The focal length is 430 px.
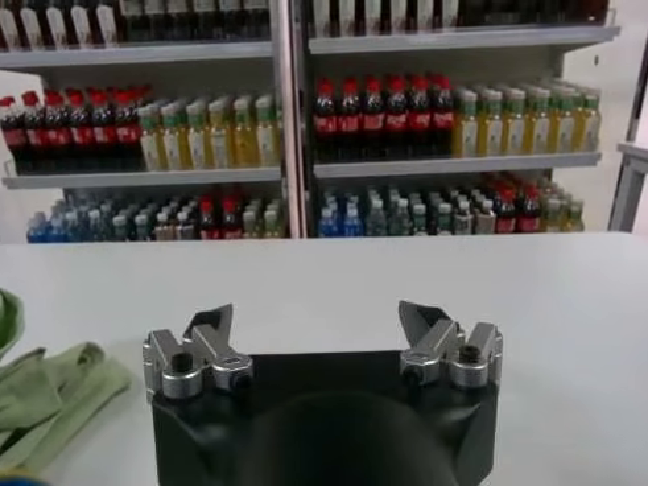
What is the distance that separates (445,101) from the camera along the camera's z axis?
4.216 ft

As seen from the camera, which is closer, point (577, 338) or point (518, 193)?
point (577, 338)

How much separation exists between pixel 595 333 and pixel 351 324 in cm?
20.1

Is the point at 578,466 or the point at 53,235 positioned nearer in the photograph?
the point at 578,466

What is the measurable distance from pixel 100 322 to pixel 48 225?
124.6 centimetres

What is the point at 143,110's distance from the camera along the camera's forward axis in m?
1.301

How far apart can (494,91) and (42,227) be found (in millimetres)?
1514

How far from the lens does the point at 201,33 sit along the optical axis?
1.265 meters

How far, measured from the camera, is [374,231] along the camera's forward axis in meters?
1.393

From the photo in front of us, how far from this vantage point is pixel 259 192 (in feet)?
5.022

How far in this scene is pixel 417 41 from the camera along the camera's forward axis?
1.223 m

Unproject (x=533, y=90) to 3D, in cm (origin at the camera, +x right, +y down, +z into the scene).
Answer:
(62.9, -45.7, 128.7)

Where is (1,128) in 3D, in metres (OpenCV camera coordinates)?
(-0.969, -0.343, 1.296)

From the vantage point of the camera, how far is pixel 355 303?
0.418 metres

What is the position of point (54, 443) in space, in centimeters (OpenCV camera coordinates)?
(-16.7, 12.4, 26.6)

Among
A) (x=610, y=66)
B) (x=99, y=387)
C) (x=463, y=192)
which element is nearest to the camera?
(x=99, y=387)

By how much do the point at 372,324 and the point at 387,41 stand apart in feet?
3.513

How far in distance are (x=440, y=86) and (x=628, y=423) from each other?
1.193 meters

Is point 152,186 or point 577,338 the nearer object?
point 577,338

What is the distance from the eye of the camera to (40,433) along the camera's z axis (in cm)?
26.8

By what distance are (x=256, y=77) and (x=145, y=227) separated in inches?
25.34

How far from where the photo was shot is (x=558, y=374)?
0.309 meters

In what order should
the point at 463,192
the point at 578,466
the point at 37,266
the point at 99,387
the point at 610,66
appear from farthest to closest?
the point at 463,192 → the point at 610,66 → the point at 37,266 → the point at 99,387 → the point at 578,466
